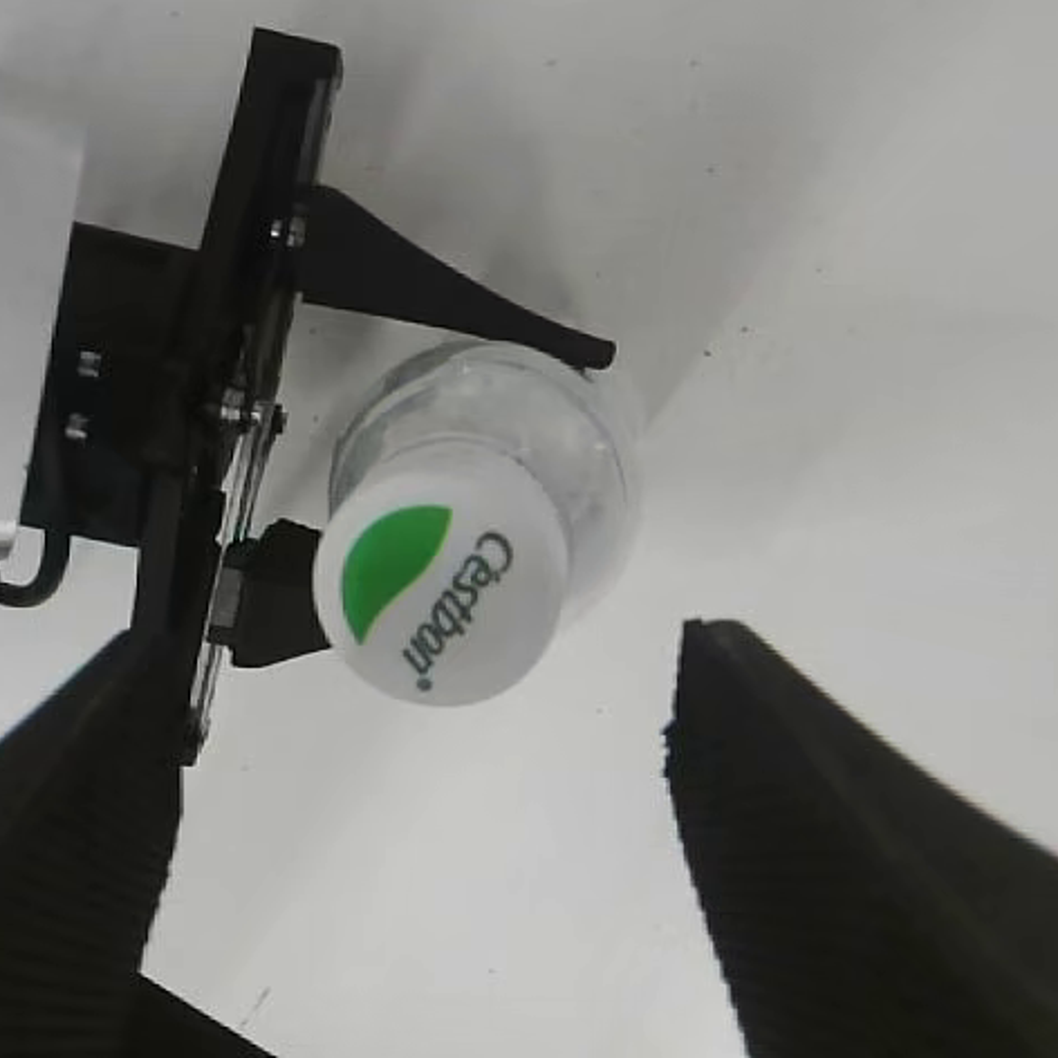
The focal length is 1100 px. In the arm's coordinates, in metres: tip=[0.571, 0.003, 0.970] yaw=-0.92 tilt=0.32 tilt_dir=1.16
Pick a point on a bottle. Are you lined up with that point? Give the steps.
Bottle: at (483, 474)
Where the gripper would land: (450, 656)
Error right in the image ≈ 0.004 m
Error up in the image ≈ 0.023 m
Image right, in the arm's axes = (cos(yaw), sin(yaw)) = (cos(-0.92), sin(-0.92)) = (0.606, -0.796)
Image up, in the arm's axes = (-sin(yaw), cos(yaw)) = (0.796, 0.606)
Move = error right × image right + error up × image up = 0.004 × (0.606, -0.796) + 0.023 × (0.796, 0.606) = (0.021, 0.011) m
Goal = tip + move = (0.571, 0.003) + (0.021, 0.011) = (0.592, 0.014) m
Distance to move = √(0.021² + 0.011²) = 0.024 m
Lined up (within 0.02 m)? 0.024 ≥ 0.02, so no
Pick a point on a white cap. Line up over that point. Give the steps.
White cap: at (442, 563)
Where the gripper would land: (450, 656)
Error right in the image ≈ -0.001 m
Error up in the image ≈ 0.012 m
Image right, in the arm's axes = (cos(yaw), sin(yaw)) = (cos(-0.92), sin(-0.92)) = (0.606, -0.796)
Image up, in the arm's axes = (-sin(yaw), cos(yaw)) = (0.796, 0.606)
Move = error right × image right + error up × image up = -0.001 × (0.606, -0.796) + 0.012 × (0.796, 0.606) = (0.009, 0.008) m
Goal = tip + move = (0.571, 0.003) + (0.009, 0.008) = (0.580, 0.011) m
Distance to move = √(0.009² + 0.008²) = 0.012 m
Lined up before moving (within 0.02 m)? 0.012 < 0.02, so yes
